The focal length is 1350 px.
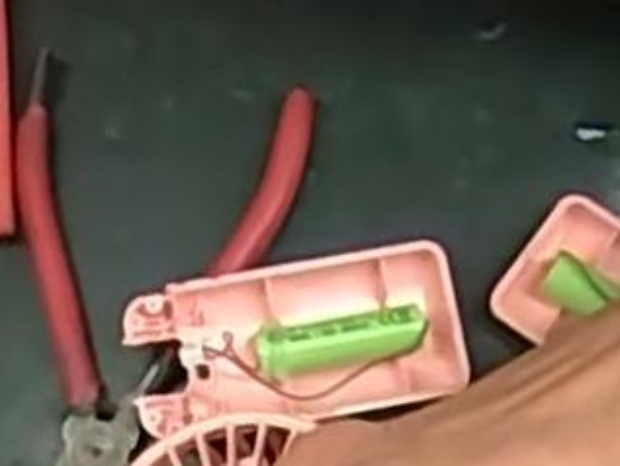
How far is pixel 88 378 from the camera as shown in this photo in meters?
0.391

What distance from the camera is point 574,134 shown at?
41.9 centimetres

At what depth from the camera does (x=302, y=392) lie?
1.266ft

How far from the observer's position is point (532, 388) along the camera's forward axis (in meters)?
0.310

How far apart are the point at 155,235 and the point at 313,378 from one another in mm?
67

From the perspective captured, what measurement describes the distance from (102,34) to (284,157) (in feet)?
0.237

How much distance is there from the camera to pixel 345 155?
1.383 ft

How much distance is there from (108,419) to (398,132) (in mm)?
127

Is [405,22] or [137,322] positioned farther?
[405,22]

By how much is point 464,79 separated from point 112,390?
147 millimetres

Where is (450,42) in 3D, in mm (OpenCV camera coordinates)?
(44, -60, 433)

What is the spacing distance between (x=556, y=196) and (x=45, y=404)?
0.545 ft

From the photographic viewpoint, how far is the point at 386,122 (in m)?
0.425

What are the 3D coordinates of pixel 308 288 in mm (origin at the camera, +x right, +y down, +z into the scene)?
(-1, 16, 392)

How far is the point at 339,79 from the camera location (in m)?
0.430

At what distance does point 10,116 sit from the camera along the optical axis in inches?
16.25

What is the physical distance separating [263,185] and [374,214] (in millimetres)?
36

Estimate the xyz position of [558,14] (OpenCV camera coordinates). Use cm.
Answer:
(7.8, -6.8, 43.3)

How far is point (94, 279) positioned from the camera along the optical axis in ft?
1.317
